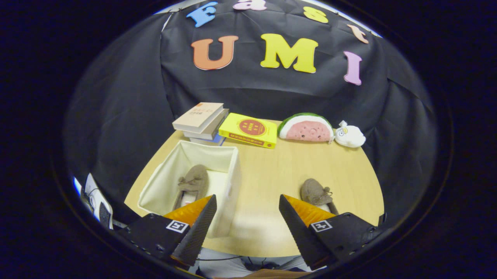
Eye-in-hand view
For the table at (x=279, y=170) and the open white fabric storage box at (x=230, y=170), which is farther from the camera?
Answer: the table
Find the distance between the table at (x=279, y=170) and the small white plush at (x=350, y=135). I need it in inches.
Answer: 18.6 in
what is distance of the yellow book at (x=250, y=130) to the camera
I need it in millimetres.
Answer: 588 mm
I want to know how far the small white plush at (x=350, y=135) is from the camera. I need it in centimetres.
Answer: 53.3 cm
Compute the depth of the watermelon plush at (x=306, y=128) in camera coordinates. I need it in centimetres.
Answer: 56.3 cm
